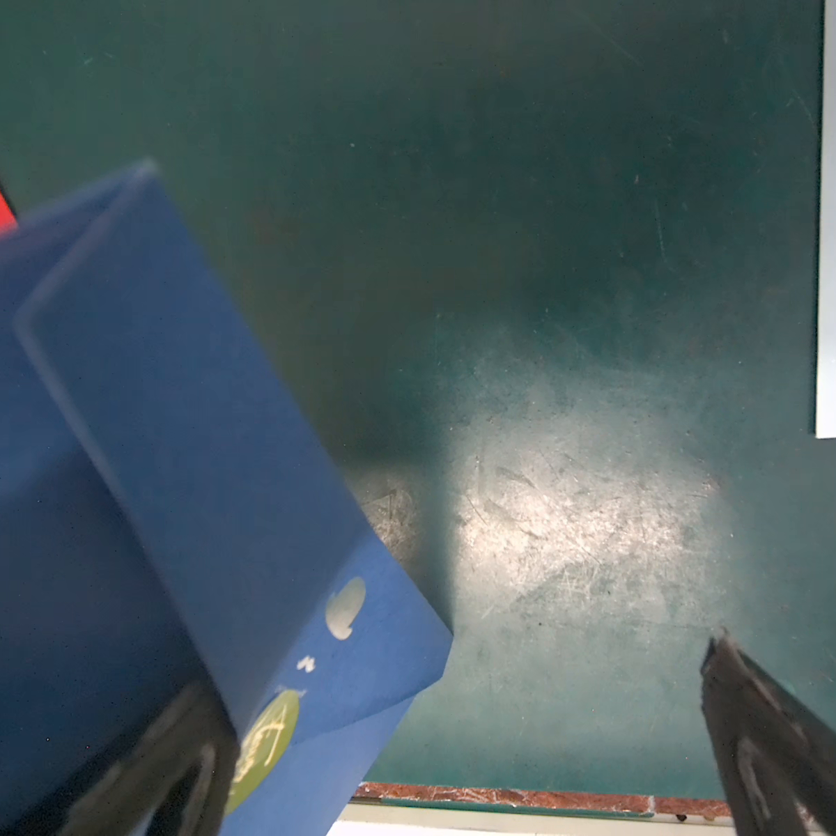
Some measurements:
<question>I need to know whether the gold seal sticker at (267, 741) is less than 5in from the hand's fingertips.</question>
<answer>yes</answer>
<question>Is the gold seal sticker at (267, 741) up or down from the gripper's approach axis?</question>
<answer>down</answer>
